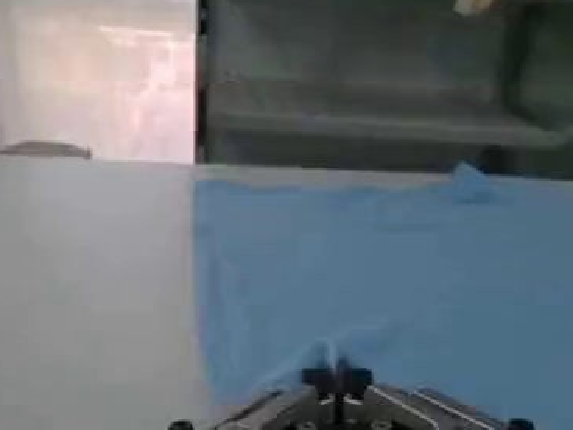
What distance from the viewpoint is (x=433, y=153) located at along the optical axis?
5.371 feet

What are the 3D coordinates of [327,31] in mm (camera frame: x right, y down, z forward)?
(119, -515, 1486)

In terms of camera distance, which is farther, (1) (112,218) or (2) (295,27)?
(2) (295,27)

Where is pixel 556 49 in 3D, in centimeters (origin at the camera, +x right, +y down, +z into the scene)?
(80.9, -49.5, 153.6)

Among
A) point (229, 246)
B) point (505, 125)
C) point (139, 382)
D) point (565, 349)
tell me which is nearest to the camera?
point (139, 382)

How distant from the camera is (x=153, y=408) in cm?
27.5

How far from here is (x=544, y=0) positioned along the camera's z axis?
1477 millimetres

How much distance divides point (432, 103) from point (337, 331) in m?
1.236

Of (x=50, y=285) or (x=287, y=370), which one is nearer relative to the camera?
(x=287, y=370)

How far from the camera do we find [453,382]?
1.031 ft

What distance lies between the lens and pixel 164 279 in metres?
0.399

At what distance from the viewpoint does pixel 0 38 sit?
5.258 feet

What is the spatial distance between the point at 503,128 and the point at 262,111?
620 mm

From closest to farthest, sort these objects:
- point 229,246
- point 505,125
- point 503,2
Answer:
point 229,246 < point 505,125 < point 503,2

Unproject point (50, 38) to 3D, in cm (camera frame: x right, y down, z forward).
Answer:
(-71.4, -53.3, 161.3)

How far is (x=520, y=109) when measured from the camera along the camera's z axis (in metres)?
1.547

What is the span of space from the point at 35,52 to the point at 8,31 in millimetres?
86

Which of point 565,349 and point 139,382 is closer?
point 139,382

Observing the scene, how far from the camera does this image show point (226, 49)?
1.471 metres

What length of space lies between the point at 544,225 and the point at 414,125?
2.337 feet

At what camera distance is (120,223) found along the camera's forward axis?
480 millimetres

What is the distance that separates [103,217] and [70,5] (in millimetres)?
1334

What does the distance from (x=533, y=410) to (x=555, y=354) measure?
0.233 feet
